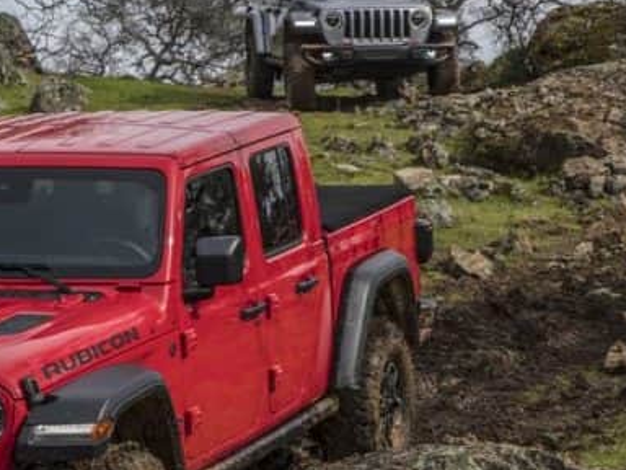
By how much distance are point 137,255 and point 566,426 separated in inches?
217

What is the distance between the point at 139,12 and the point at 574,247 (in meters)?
22.7

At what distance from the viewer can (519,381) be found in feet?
51.3

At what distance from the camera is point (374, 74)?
97.1ft

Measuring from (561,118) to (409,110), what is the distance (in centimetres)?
316

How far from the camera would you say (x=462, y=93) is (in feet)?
98.9

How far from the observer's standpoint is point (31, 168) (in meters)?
9.41

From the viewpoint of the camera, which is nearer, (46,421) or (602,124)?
(46,421)

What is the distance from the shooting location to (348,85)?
35703 mm

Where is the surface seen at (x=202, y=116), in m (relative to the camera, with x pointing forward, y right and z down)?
(10.87, -0.58, -0.62)

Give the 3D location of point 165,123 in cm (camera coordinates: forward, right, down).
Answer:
(1045, -75, -57)

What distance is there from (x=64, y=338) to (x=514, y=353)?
850 centimetres

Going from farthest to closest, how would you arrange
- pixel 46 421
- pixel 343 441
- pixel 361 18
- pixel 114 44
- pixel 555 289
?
pixel 114 44 → pixel 361 18 → pixel 555 289 → pixel 343 441 → pixel 46 421

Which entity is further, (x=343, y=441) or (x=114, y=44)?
(x=114, y=44)

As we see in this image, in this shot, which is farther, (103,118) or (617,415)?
(617,415)

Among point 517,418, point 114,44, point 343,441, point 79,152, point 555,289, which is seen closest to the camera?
point 79,152

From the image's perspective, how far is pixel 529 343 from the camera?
55.8 ft

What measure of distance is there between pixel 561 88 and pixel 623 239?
6.21m

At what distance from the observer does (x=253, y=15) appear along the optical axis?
31.0 meters

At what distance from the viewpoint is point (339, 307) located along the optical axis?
36.9ft

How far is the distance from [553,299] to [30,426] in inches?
445

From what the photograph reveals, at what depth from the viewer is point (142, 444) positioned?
8.68 m

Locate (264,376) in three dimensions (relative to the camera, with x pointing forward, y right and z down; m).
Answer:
(10.14, -0.24, 0.69)
